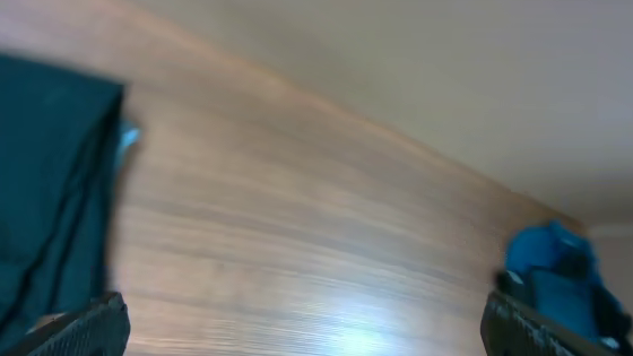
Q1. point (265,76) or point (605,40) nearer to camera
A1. Pretty sure it's point (605,40).

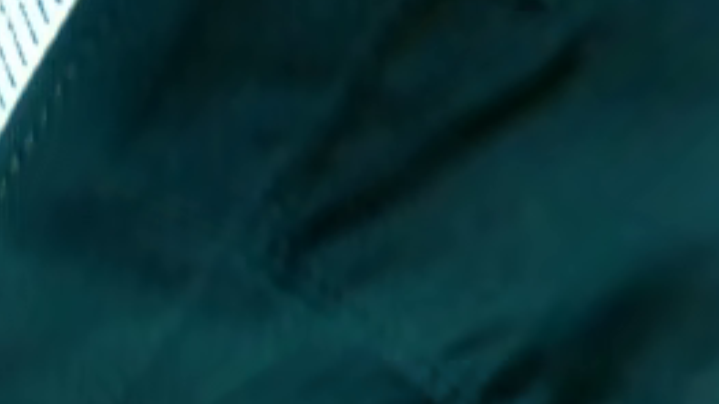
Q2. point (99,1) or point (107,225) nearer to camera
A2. Pretty sure it's point (99,1).

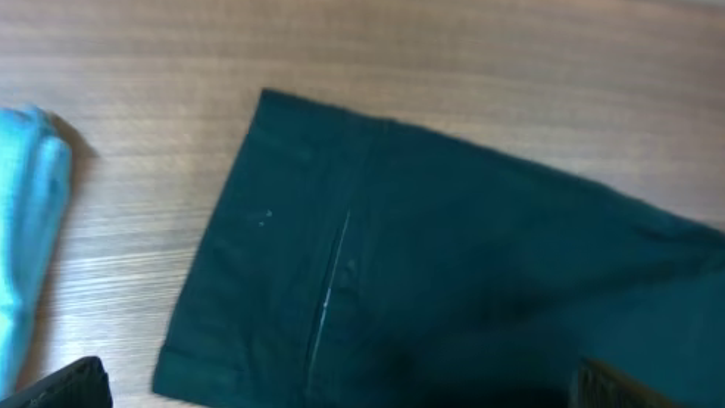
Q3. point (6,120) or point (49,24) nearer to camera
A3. Pretty sure it's point (6,120).

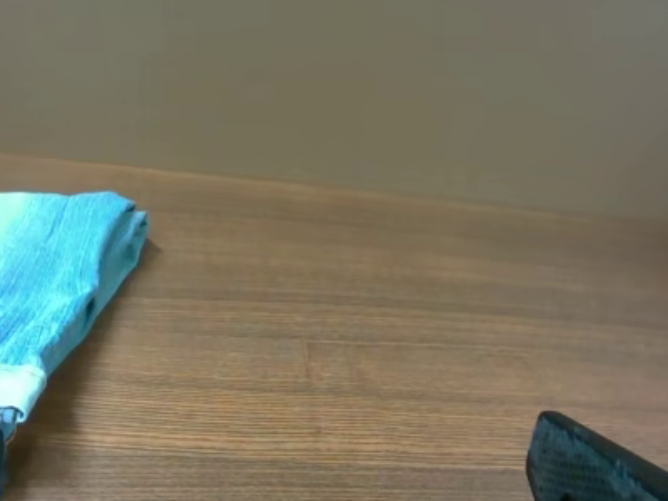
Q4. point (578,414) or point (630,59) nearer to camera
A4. Pretty sure it's point (578,414).

